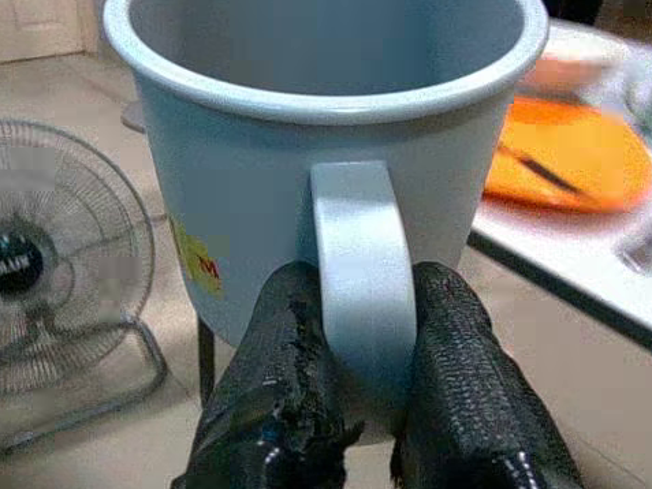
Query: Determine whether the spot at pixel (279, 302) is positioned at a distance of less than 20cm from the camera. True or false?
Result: true
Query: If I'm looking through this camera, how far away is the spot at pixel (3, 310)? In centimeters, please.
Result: 83.4cm
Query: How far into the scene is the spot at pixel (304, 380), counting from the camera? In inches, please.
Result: 2.6in
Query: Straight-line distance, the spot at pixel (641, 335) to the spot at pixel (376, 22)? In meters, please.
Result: 0.247m
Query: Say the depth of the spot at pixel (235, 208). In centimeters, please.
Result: 9.7cm
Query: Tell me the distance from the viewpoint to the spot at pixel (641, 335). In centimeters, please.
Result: 29.9cm
